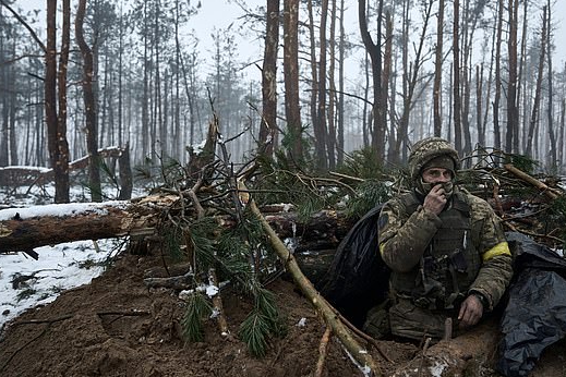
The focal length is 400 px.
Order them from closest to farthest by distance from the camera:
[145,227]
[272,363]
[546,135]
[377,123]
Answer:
1. [272,363]
2. [145,227]
3. [377,123]
4. [546,135]

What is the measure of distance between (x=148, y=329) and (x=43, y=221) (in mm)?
1322

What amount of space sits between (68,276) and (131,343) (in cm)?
214

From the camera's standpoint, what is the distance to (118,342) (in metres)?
2.39

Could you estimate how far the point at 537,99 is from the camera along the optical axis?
17.4 meters

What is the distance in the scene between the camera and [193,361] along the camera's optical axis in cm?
221

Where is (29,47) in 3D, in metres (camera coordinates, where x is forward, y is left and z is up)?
(33.71, 20.86, 11.69)

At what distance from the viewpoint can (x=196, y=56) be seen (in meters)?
37.3

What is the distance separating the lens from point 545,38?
23019mm

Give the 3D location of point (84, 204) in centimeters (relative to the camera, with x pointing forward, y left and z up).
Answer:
(342, 164, -13)

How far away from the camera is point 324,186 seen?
13.9ft

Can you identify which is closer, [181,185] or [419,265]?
[419,265]

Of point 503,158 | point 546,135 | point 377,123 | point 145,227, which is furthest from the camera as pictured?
point 546,135

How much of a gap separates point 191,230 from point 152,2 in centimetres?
2899

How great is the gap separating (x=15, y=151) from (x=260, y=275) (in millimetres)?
32721

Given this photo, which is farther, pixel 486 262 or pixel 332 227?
pixel 332 227

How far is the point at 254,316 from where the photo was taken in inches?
88.5

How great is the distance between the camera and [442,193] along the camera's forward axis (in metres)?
2.63

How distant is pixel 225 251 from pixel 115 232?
1.17 m

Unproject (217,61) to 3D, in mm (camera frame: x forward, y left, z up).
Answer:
(39086, 6338, 12377)

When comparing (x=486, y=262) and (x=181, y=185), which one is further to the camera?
(x=181, y=185)

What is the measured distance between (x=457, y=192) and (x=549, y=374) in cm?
120

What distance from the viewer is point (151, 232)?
3266 millimetres
